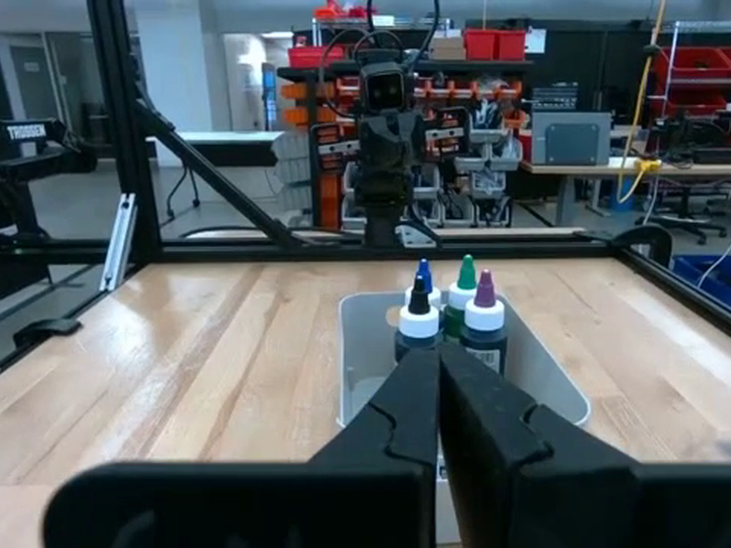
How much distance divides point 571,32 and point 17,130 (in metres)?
4.12

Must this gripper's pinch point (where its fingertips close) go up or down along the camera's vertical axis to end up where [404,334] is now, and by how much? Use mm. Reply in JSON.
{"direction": "down", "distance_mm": 23}

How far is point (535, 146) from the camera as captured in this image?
2224 mm

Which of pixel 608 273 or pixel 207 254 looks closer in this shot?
pixel 608 273

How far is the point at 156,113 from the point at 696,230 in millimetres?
3839

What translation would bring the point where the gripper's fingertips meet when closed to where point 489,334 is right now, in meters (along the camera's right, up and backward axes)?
(0.073, -0.024, -0.239)

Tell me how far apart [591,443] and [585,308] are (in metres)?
0.57

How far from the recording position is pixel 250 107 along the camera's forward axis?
460.1 cm

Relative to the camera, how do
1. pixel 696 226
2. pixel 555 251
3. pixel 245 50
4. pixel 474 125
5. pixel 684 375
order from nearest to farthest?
pixel 684 375 < pixel 555 251 < pixel 474 125 < pixel 696 226 < pixel 245 50

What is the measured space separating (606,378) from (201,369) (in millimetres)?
374

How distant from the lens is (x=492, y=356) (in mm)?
353

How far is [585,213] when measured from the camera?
3.46m

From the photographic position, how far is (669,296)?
60.4 cm

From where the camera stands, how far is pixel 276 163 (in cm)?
285.1

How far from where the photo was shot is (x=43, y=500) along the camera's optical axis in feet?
1.05

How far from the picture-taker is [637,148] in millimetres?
2503

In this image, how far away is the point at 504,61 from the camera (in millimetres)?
2153

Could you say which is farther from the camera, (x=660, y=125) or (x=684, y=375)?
(x=660, y=125)

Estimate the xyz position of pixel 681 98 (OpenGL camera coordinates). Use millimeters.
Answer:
(2190, 1219, -3285)

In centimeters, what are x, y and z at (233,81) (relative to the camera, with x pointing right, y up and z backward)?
(-119.7, 175.8, -453.9)

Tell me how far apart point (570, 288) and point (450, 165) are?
1.76 m

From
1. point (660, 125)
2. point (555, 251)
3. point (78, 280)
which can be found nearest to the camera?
point (555, 251)

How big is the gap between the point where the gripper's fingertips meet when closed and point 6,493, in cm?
35.1

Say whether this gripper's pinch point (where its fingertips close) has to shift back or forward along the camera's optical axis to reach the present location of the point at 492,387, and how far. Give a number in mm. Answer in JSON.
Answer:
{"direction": "back", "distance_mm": 28}

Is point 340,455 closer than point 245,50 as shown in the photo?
Yes

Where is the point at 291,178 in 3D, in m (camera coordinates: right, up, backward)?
(-0.413, 0.536, -2.798)

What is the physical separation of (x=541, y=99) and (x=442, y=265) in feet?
10.24
